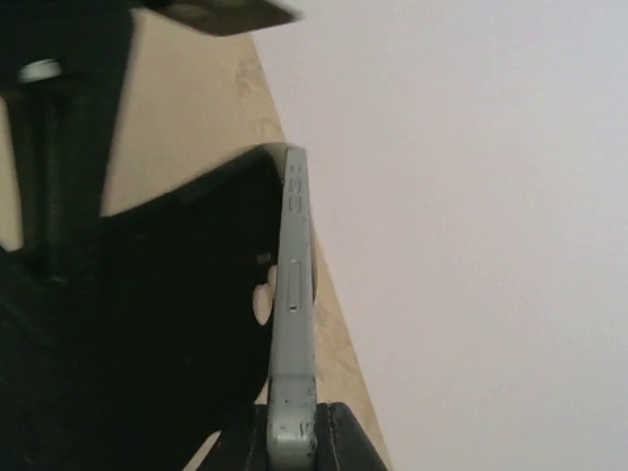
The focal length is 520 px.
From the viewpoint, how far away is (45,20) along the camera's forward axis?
94mm

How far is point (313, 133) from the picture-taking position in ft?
1.945

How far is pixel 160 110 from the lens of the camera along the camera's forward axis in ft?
1.525

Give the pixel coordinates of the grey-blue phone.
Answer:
[294,322]

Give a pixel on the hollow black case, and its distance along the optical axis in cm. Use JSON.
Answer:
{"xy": [66, 440], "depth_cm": 12.5}

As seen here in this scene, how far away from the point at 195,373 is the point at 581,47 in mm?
428

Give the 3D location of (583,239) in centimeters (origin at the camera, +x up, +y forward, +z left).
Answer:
(-0.4, 45.0, -23.1)

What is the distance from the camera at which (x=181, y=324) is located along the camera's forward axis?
0.160 metres

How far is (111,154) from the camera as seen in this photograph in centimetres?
11.8

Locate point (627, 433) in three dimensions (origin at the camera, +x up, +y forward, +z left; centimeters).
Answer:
(-17.1, 44.6, -26.9)

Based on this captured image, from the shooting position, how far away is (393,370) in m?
0.566

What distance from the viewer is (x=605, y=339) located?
1.473ft

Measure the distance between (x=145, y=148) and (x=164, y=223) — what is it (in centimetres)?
31.3

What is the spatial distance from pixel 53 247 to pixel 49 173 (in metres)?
0.017

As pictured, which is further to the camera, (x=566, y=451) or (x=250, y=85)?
(x=250, y=85)

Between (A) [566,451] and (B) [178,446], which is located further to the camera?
(A) [566,451]

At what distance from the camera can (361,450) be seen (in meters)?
0.071

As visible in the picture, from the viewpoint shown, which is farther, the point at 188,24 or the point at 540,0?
the point at 540,0

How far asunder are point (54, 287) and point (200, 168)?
0.373 metres
